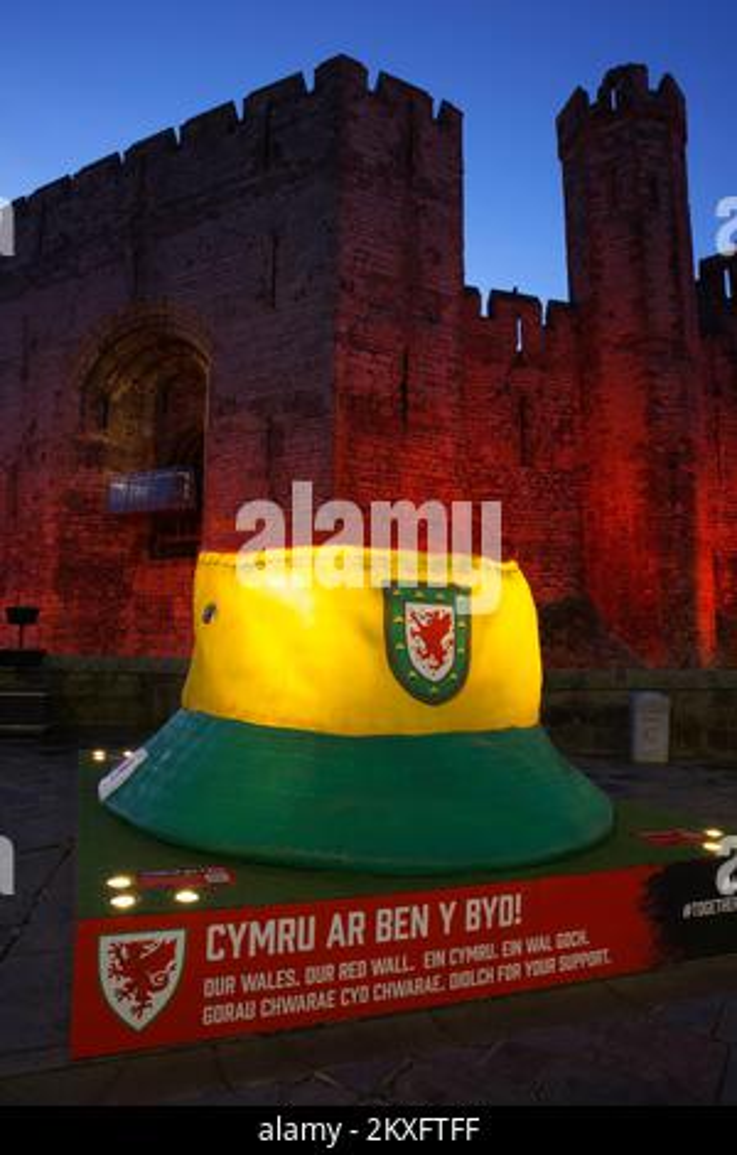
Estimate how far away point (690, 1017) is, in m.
1.887
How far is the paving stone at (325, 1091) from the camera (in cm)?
151.3
